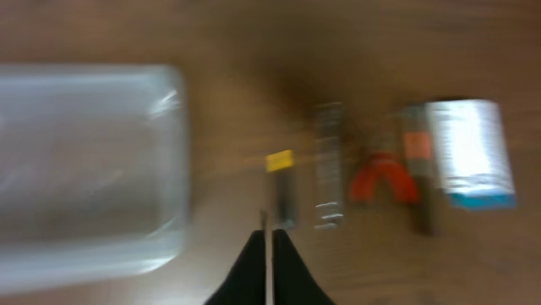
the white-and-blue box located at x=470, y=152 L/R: right
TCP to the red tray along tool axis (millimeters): No red tray visible
